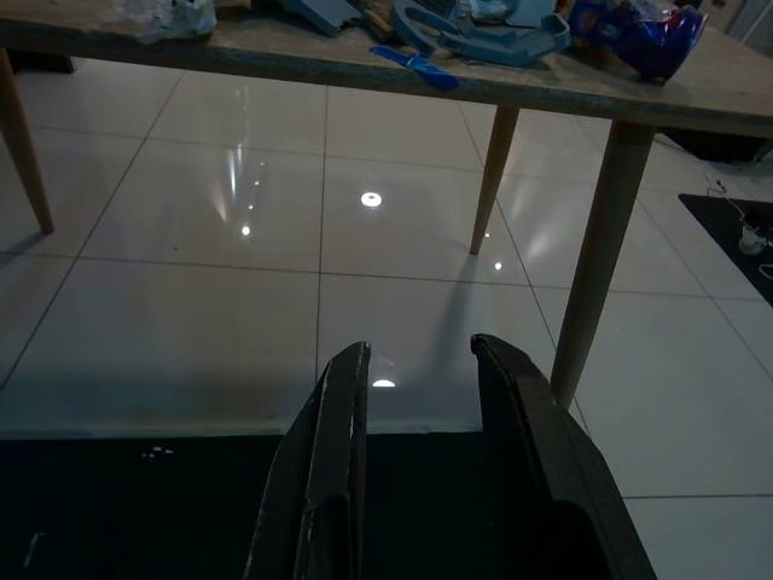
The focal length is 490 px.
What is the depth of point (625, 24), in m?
0.407
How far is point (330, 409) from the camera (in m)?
0.080
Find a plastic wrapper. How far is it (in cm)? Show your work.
Location: (654, 35)
Edge pixels: (566, 18), (691, 48)
Apparent size = √((691 - 566)² + (48 - 18)²) = 129 px
Actual size ≈ 10.4 cm
Depth = focal length × actual size / apparent size = 490 × 10.4 / 129 = 39.5 cm
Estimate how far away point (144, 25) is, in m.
0.337
